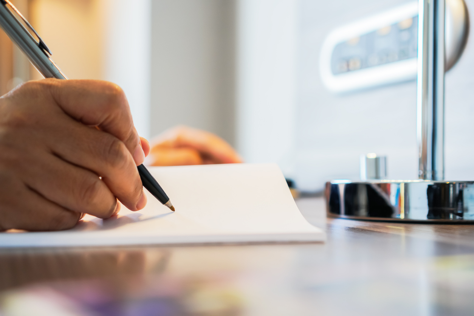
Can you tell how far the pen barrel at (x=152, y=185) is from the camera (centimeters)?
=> 35
